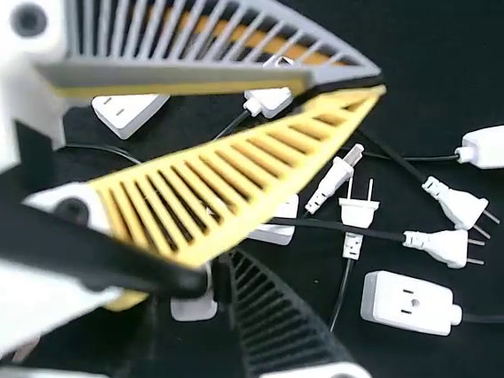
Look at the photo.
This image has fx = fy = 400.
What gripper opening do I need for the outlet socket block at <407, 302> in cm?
3.1 cm
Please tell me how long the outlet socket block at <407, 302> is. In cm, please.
5.8 cm
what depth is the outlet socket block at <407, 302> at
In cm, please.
23.9 cm
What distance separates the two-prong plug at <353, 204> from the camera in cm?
26.1 cm
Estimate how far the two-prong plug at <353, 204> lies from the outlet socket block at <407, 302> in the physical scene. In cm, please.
6.6 cm
